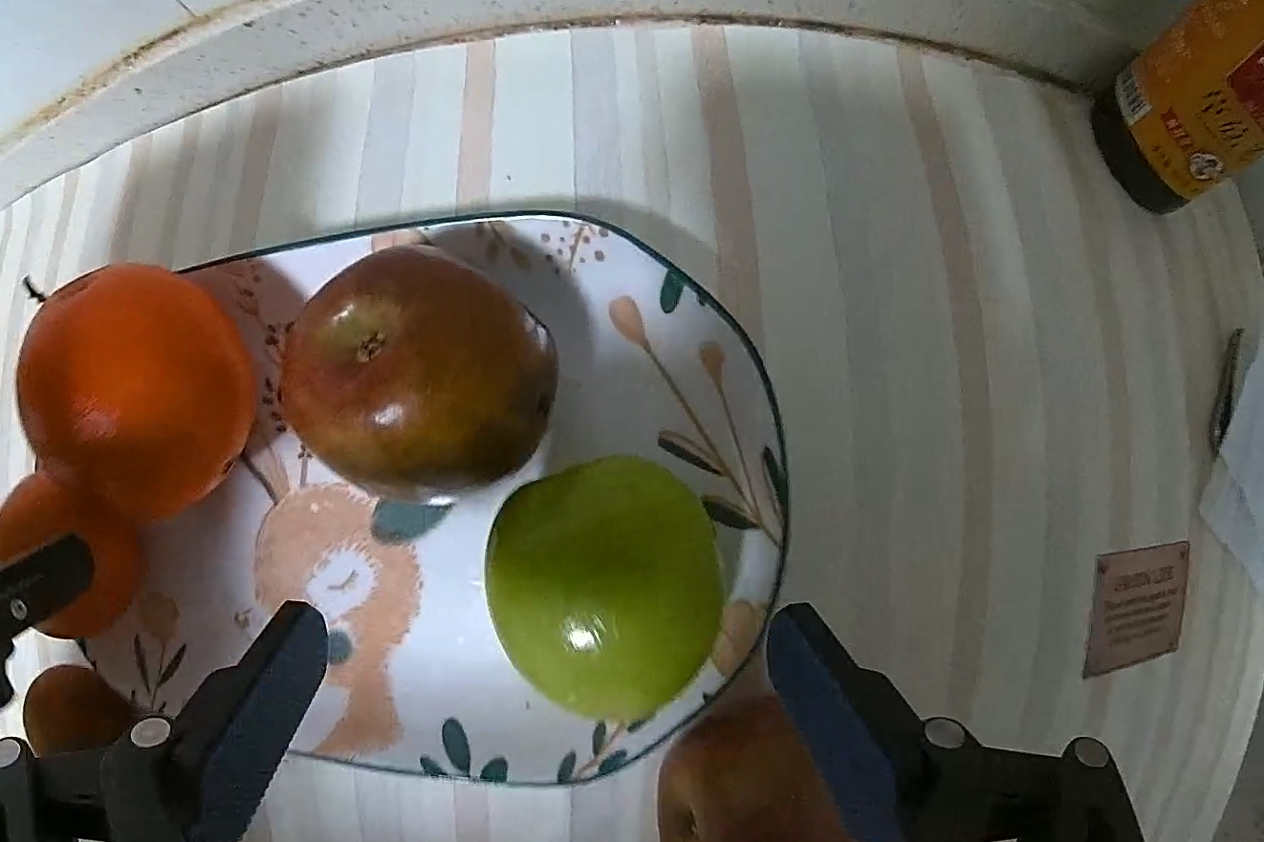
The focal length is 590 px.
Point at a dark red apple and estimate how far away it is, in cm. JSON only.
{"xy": [418, 377], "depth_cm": 11.6}
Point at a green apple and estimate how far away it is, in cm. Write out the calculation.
Pixel: (604, 588)
Edge pixels: (491, 616), (719, 567)
Apparent size = sqrt((719 - 491)^2 + (616 - 567)^2) = 233 px
Real size ≈ 4.9 cm
Depth = focal length * real size / apparent size = 590 * 4.9 / 233 = 12.4 cm
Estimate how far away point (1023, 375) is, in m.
0.15
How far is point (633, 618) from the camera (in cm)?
11.3
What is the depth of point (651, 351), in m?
0.15
